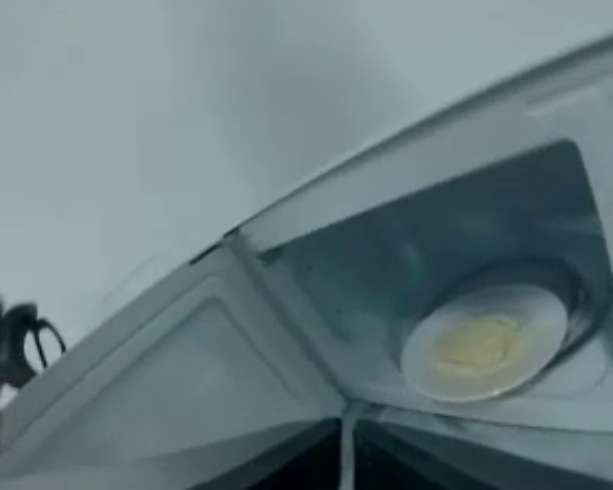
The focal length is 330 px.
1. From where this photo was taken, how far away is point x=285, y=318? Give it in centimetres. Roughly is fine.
around 34 cm
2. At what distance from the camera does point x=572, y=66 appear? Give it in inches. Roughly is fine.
around 3 in
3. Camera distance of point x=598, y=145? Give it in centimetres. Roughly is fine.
around 9 cm
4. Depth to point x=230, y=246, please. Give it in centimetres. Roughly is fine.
around 32 cm
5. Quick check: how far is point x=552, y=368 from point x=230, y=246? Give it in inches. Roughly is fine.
around 12 in
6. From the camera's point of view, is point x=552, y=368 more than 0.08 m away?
yep
